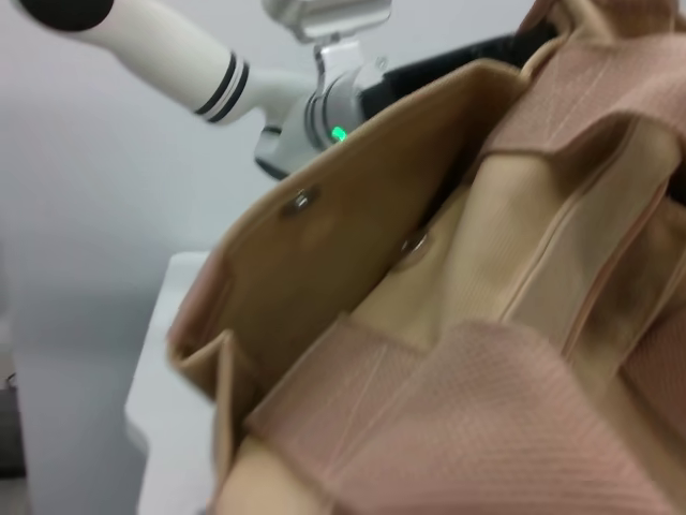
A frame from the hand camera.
Please report the distance between the lens and the point at x=27, y=310.
A: 22.6 inches B: 31.9 inches

B

Please report the distance between the lens and the point at x=14, y=49.
A: 44.8 inches B: 27.9 inches

B

Please report the distance between the lens and the point at x=159, y=227.
A: 31.6 inches B: 50.6 inches C: 19.7 inches D: 12.3 inches

A

Please report the distance between the lens and the point at x=143, y=291.
A: 63.2 inches B: 32.5 inches

B

